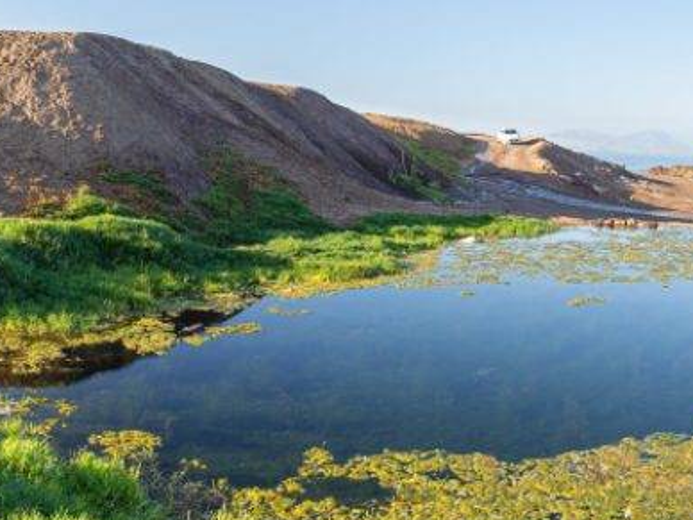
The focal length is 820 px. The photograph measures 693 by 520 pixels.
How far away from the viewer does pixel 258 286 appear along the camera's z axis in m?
21.7

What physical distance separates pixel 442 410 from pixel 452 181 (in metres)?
39.7

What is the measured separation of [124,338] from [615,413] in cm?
901

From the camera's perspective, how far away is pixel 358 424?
11.7 metres

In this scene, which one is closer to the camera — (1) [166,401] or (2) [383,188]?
(1) [166,401]

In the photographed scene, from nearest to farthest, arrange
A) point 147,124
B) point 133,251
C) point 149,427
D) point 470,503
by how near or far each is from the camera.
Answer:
point 470,503
point 149,427
point 133,251
point 147,124

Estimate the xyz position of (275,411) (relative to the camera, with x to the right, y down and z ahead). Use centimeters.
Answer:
(-105, 222, 1205)

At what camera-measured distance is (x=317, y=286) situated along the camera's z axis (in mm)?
21782

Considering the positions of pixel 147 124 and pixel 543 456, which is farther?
pixel 147 124

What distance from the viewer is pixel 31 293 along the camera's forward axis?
56.7 feet

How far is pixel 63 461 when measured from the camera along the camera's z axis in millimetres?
9040

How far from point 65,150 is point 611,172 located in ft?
155

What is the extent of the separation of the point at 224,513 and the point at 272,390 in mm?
4767

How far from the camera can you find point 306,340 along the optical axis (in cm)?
1632

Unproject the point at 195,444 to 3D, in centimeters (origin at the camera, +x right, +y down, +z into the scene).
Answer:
(-196, 237, 1061)

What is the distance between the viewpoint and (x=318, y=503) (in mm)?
9059

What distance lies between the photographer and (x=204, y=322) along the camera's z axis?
17.5 m

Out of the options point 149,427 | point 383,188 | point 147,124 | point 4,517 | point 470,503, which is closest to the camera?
point 4,517

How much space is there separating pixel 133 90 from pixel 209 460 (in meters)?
26.6

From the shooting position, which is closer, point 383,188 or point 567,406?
point 567,406

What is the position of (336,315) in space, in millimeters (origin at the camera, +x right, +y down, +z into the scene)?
(-247, 1240, 18594)

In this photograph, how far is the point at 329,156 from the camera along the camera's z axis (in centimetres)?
4347

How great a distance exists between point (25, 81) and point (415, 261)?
54.0 feet
